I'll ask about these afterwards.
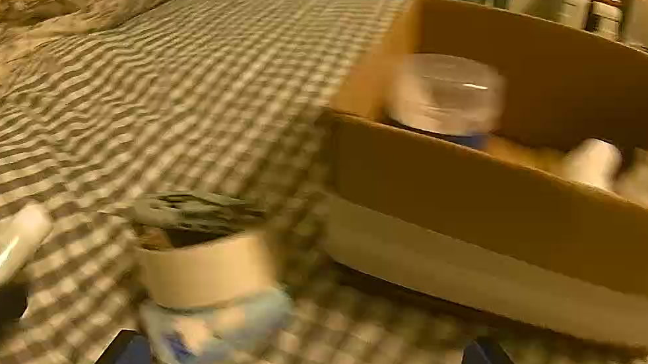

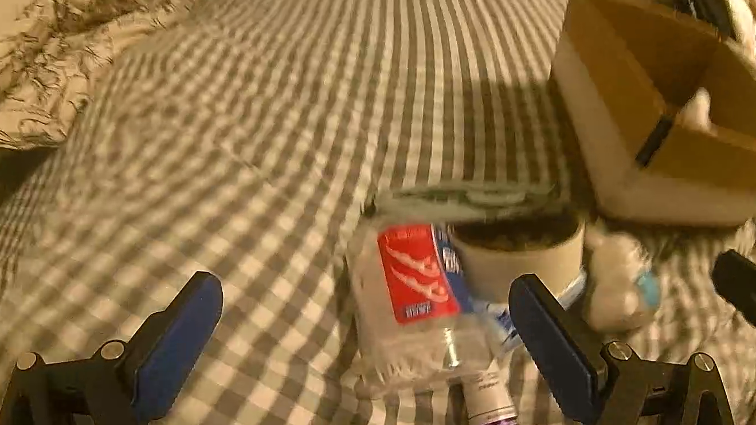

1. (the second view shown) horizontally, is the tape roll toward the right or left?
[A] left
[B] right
B
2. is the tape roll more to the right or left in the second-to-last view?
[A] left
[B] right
A
